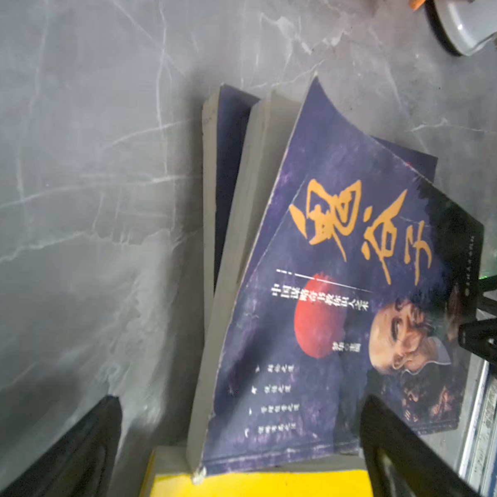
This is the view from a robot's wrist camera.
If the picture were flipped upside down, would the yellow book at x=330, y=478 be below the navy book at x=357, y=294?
no
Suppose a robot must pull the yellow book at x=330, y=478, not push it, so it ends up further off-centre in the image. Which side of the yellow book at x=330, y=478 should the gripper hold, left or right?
right
